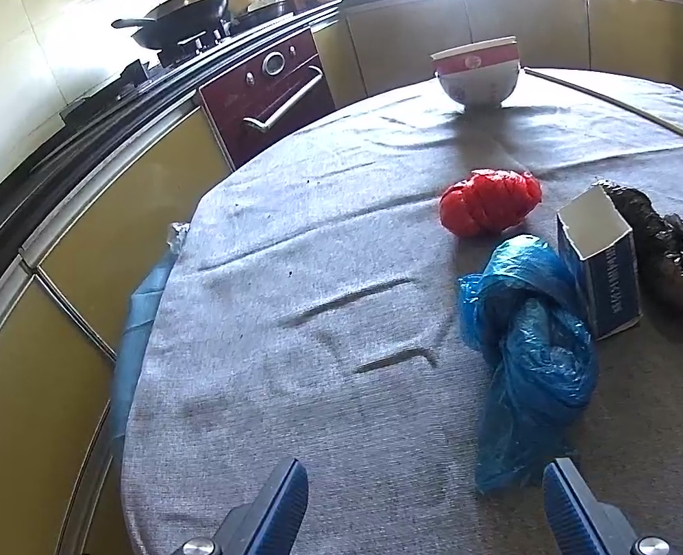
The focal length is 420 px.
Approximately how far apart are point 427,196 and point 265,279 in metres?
0.170

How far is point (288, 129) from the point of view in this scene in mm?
968

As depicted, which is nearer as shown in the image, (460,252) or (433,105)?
(460,252)

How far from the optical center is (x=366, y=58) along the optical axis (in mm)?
1471

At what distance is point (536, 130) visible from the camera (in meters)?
0.451

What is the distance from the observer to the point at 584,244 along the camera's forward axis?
19.3cm

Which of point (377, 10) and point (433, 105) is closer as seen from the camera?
point (433, 105)

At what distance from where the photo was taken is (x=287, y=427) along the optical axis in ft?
0.832

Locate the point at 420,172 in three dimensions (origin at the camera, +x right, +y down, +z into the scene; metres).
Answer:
(0.080, -0.114, 0.438)

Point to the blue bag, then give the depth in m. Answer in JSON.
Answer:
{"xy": [526, 357], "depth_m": 0.177}

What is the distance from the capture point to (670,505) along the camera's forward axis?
0.136m

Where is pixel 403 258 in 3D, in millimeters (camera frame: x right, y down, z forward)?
(50, -15, 338)

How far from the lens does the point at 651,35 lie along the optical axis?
3.401 ft

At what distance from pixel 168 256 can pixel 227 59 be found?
0.497m

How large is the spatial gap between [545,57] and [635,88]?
0.935 m

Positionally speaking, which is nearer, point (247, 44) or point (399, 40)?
point (247, 44)

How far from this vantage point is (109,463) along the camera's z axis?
1.492ft

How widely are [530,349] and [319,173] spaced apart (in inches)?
15.35
